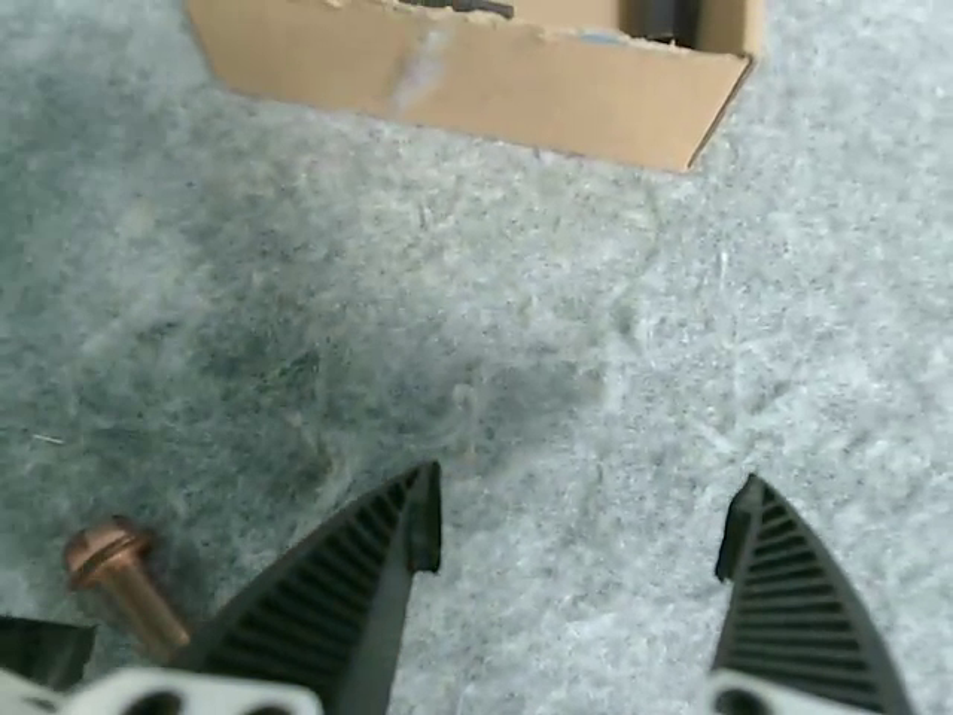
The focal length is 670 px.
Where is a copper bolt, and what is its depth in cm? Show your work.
Pixel: (104, 554)
Edge pixels: (79, 532), (182, 622)
Size in pixels = sqrt((182 - 79)^2 + (622 - 532)^2) = 137 px
True size: about 3.2 cm
Depth = focal length * true size / size in pixels = 670 * 3.2 / 137 = 15.6 cm
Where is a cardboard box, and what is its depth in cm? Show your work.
Pixel: (557, 78)
Edge pixels: (228, 85), (739, 85)
Size in pixels = 739 - 228 = 511 px
True size: about 15.0 cm
Depth = focal length * true size / size in pixels = 670 * 15.0 / 511 = 19.7 cm
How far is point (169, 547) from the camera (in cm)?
16.9
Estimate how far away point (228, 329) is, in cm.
18.6
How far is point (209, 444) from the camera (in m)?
0.18
